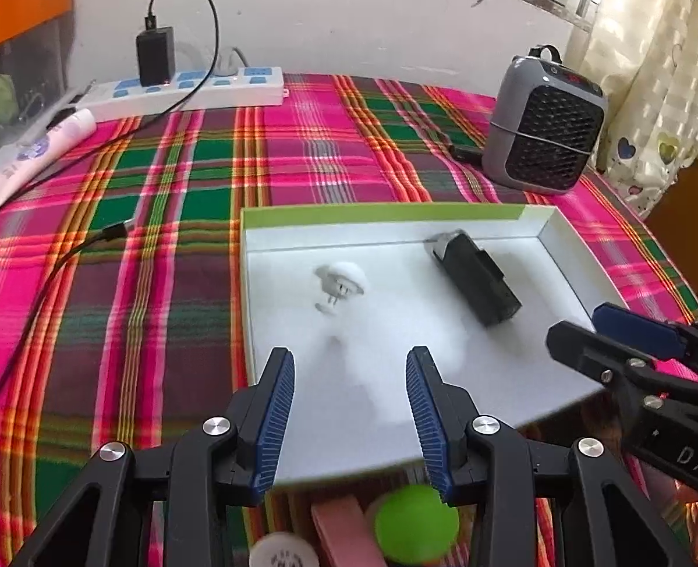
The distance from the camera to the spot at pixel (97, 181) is 24.0 cm.
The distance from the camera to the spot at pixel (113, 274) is 19.1 cm.
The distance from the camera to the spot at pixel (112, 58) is 38.3 cm.
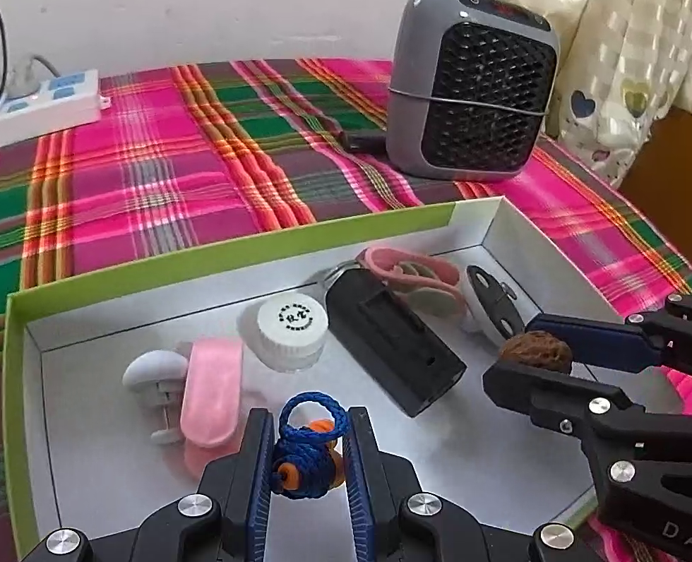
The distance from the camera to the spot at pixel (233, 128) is 30.3 cm.
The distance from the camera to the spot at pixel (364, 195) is 26.3 cm.
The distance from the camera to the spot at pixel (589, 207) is 32.8 cm.
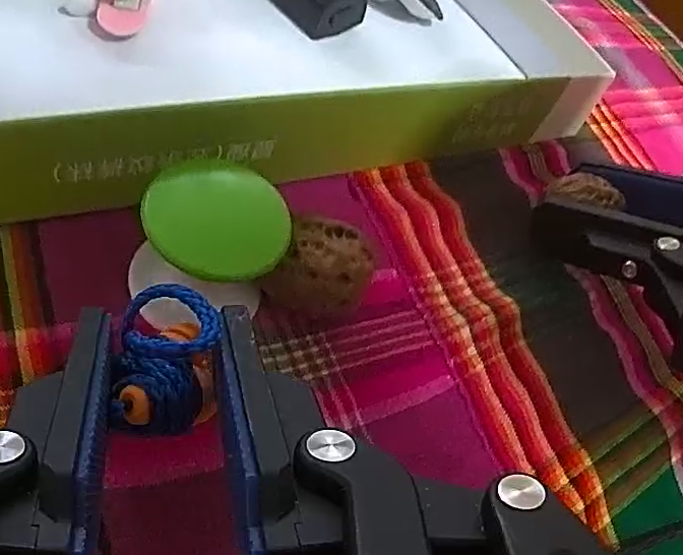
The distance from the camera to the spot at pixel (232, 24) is 21.8 cm.
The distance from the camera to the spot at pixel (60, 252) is 14.5 cm.
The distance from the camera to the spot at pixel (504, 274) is 19.8 cm.
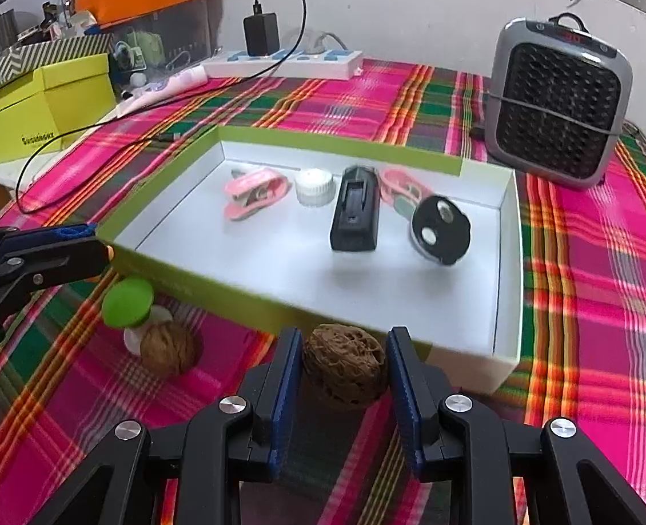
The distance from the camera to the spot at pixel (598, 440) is 11.7 cm.
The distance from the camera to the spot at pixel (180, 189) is 25.4 cm.
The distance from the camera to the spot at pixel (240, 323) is 18.2 cm.
